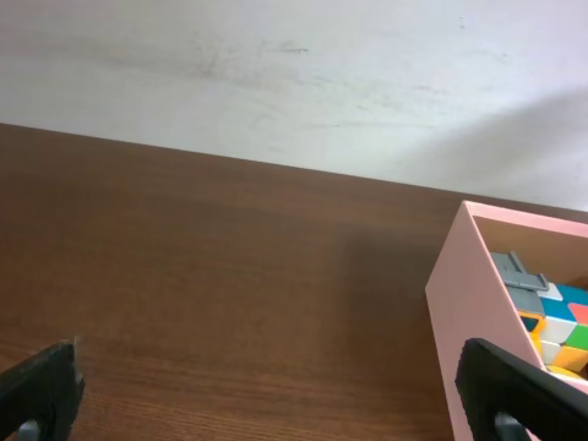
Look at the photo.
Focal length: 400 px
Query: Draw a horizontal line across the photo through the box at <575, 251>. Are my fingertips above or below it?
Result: Below.
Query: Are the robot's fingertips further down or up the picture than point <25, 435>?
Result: Up.
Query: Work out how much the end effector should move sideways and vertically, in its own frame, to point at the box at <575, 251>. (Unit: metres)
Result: 0.265 m right, then 0.103 m down.
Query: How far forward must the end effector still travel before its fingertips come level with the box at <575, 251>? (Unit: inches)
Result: 9.0 in.
